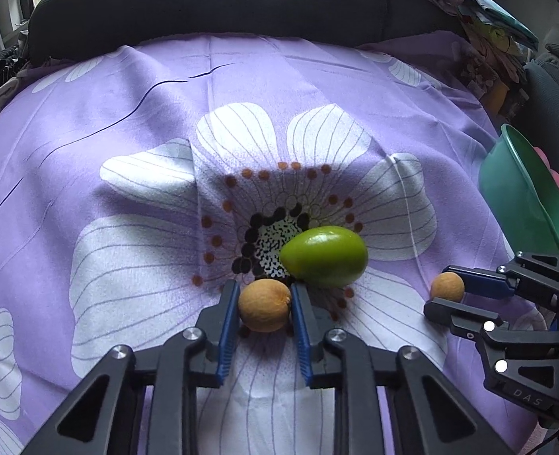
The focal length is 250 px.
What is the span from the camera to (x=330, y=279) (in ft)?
0.379

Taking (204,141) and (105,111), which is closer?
(204,141)

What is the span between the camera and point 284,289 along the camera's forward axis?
0.360 feet

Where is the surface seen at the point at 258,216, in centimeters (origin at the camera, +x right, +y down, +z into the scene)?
(-1.1, -0.6, 12.7)

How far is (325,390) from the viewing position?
0.104 m

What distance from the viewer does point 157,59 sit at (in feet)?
0.746

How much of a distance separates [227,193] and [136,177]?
5.2cm

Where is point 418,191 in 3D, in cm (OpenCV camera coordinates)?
(10.0, -2.6, 15.3)

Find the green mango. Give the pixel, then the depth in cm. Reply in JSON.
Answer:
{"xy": [324, 256], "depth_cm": 11.2}

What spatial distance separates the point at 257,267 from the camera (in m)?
0.126

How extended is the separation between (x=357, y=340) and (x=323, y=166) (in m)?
0.097

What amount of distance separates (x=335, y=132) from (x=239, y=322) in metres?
0.139

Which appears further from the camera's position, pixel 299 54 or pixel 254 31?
pixel 254 31

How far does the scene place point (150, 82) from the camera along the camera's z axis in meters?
0.178

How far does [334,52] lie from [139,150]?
337 mm

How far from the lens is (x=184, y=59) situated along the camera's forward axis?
0.233 m

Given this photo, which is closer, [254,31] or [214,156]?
[214,156]

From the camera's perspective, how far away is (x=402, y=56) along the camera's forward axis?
381 mm
